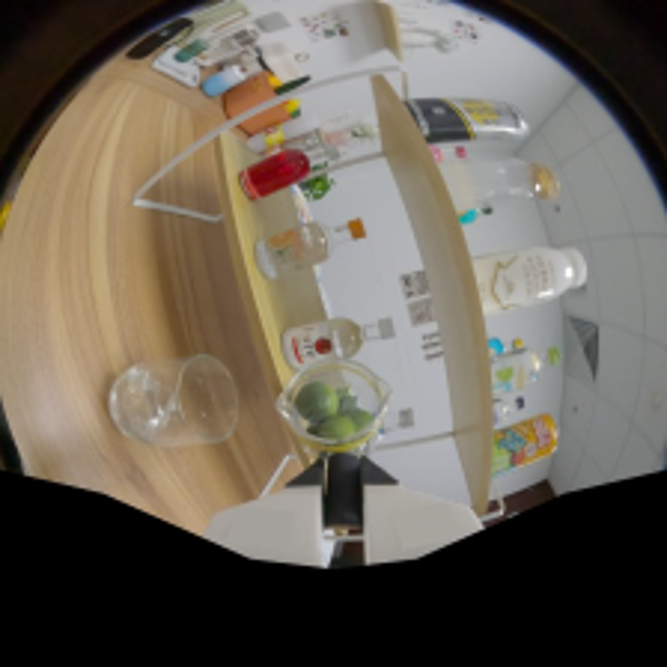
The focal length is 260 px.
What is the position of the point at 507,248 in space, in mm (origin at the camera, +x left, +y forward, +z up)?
(-1408, 1671, 703)

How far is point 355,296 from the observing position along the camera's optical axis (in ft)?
6.632

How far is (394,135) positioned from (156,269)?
1.066 ft

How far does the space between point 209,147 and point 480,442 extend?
675 millimetres

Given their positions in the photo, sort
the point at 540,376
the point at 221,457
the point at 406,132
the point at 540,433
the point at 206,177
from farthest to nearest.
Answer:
1. the point at 540,376
2. the point at 206,177
3. the point at 221,457
4. the point at 540,433
5. the point at 406,132

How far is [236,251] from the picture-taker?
0.201 metres

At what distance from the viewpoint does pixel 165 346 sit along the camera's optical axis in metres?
0.270

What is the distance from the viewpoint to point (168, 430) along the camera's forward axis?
0.457 ft

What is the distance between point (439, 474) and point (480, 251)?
6.945 feet

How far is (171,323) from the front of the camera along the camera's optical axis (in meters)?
0.286

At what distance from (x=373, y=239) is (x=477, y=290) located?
188.6cm

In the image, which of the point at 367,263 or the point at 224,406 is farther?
the point at 367,263

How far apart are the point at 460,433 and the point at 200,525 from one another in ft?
1.194

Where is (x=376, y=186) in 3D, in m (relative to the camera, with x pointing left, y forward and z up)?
(-0.341, 1.803, 1.185)

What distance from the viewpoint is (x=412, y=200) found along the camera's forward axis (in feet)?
0.864

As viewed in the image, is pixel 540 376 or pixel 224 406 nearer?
pixel 224 406

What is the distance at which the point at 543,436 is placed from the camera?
0.620 feet

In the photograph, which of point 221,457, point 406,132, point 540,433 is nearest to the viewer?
point 406,132

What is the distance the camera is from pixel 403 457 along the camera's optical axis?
2218 millimetres

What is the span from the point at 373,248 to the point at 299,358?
1857mm

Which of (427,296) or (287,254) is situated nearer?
(287,254)

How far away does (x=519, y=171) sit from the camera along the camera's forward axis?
0.493 ft

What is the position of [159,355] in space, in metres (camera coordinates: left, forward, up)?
(0.206, 0.257, -0.024)
